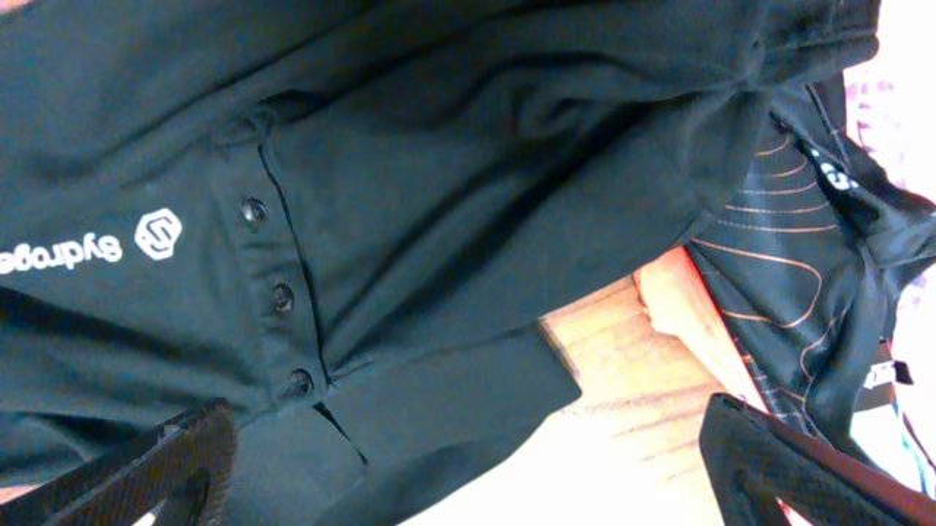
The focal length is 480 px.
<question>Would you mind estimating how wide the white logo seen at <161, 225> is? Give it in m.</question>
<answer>0.019</answer>
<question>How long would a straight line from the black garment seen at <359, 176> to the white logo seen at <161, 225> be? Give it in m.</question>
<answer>0.096</answer>
